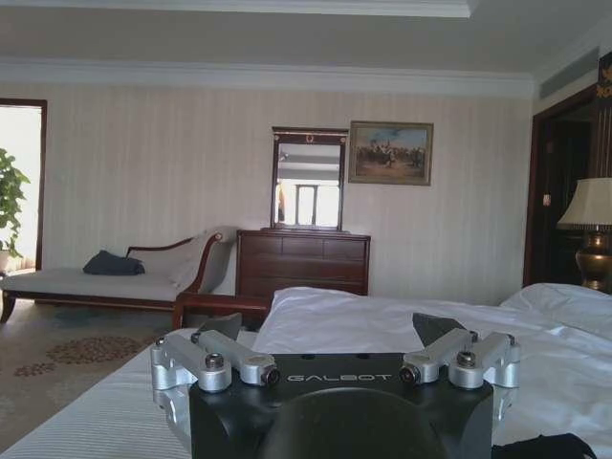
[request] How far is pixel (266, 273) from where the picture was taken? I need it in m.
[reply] 3.29 m.
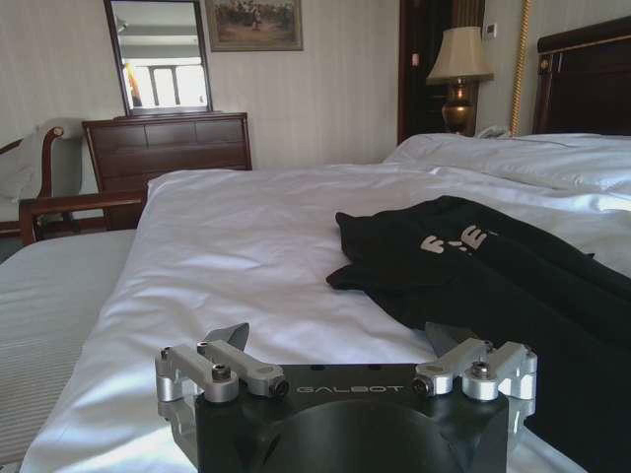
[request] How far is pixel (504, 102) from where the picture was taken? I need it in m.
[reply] 2.56 m.
